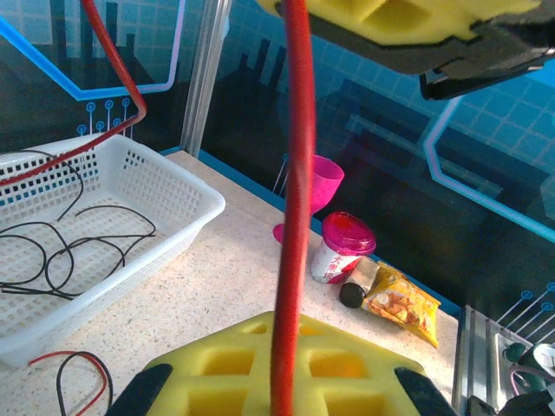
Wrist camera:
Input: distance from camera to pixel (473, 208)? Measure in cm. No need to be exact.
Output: approx. 60 centimetres
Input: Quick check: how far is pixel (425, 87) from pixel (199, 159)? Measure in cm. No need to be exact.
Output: approx. 79 centimetres
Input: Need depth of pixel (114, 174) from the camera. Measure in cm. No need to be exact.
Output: approx. 59 centimetres
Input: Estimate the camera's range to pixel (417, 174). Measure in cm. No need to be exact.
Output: approx. 63 centimetres
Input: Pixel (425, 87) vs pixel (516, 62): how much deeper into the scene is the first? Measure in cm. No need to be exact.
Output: approx. 4 centimetres
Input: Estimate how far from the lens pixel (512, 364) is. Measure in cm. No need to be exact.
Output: approx. 55 centimetres
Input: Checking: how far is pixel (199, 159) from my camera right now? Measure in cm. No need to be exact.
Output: approx. 85 centimetres
